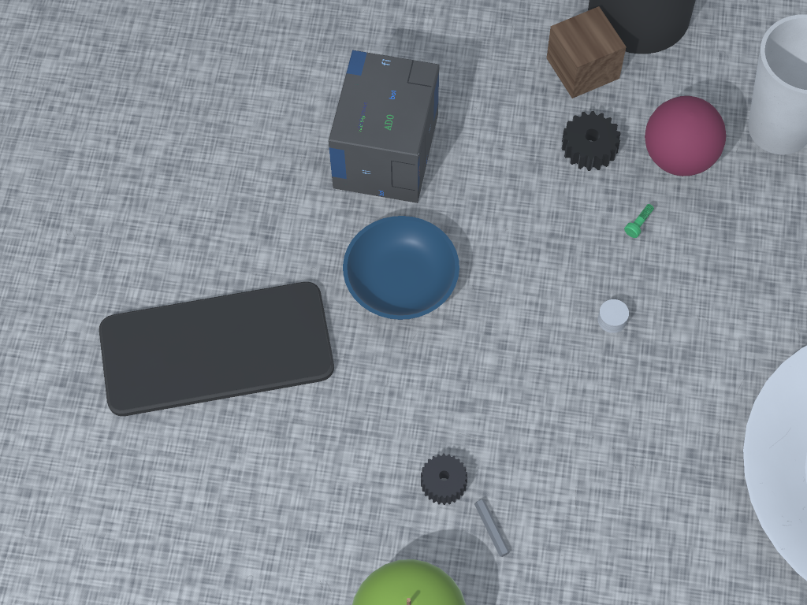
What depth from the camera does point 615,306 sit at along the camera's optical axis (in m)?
1.04

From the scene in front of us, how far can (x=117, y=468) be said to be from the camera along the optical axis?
3.307 ft

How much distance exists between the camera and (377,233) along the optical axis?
3.504 ft

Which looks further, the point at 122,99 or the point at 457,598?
the point at 122,99

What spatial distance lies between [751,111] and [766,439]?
249 mm

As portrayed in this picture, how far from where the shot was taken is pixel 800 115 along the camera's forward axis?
1051mm

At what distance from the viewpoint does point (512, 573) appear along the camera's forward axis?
3.198 feet

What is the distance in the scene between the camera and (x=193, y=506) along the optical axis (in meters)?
1.00

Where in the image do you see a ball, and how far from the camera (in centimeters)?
(685, 135), 105.6 centimeters

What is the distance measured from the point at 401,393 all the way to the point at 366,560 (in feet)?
0.39

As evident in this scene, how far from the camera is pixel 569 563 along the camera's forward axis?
97.7cm

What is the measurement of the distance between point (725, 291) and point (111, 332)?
0.42 meters

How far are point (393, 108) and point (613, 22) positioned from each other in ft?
0.64

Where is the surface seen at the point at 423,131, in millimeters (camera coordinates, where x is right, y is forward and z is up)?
(14, 1044, 117)

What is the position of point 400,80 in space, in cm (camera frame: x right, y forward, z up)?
(-0.2, 106.1, 15.4)

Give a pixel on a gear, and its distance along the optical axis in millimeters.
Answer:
[448,472], 990 millimeters

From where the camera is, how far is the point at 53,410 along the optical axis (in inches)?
40.41

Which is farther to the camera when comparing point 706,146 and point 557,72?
point 557,72
